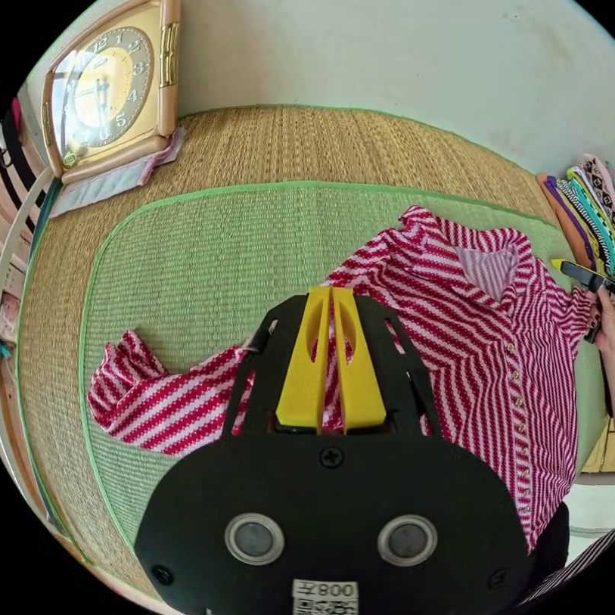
Query: distance from camera to point (355, 204)?
Result: 25.0 centimeters.
Query: Of point (281, 281) and point (466, 194), which one is farther from the camera?
Result: Point (466, 194).
Query: Say how far point (283, 198) is from point (151, 288).
Result: 19.0 centimeters.
